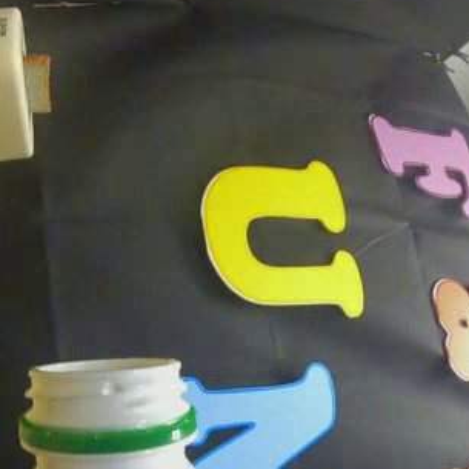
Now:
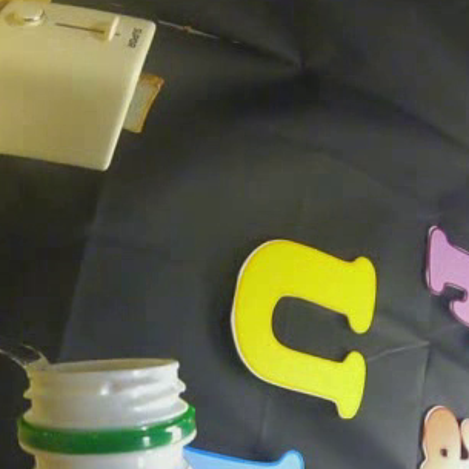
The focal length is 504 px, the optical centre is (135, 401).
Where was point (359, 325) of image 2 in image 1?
[334, 225]
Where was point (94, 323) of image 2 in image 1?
[79, 303]
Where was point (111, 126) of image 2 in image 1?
[18, 114]
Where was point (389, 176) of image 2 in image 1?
[308, 79]
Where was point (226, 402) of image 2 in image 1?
[233, 334]
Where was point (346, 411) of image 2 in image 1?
[353, 310]
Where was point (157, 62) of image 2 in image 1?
[38, 42]
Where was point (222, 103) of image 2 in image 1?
[117, 59]
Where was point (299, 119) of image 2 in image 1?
[197, 51]
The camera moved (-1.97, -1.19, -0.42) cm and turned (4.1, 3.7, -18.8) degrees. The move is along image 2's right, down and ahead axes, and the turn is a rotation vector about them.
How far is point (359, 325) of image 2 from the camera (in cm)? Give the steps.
In image 1: (334, 225)
Lens distortion: too large to triangulate
Estimated depth ≈ 96.2 cm
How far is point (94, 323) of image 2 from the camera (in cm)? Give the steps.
In image 1: (79, 303)
Lens distortion: too large to triangulate
Estimated depth ≈ 83.0 cm
